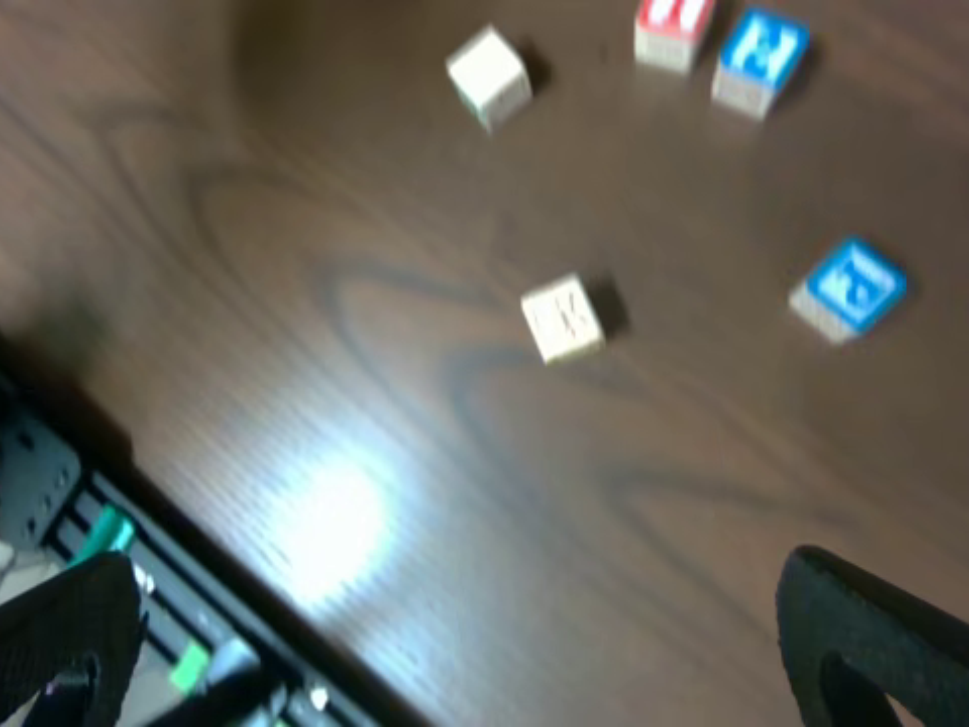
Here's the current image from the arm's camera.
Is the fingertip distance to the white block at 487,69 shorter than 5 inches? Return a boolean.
false
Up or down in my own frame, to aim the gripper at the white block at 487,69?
up
